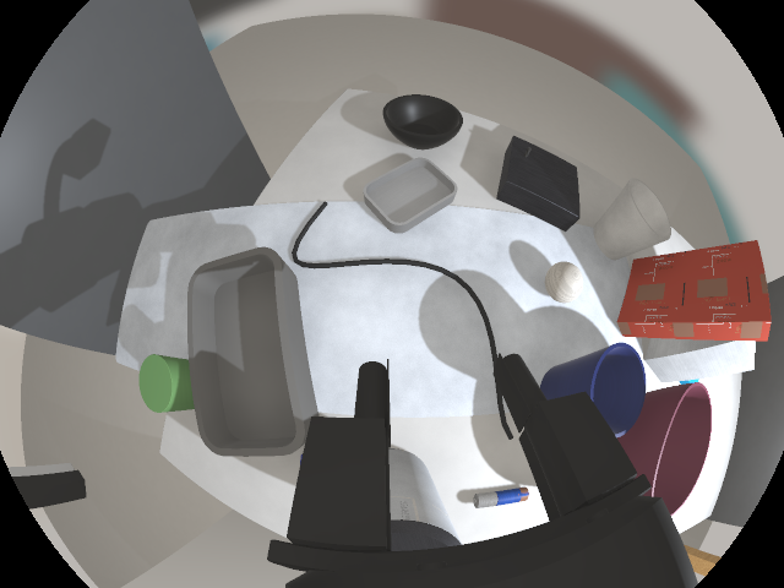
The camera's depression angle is 73°.
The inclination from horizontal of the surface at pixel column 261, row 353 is 0°.
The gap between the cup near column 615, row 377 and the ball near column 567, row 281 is 5 cm.
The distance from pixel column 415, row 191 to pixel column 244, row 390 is 25 cm.
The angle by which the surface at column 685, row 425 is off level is 84°.
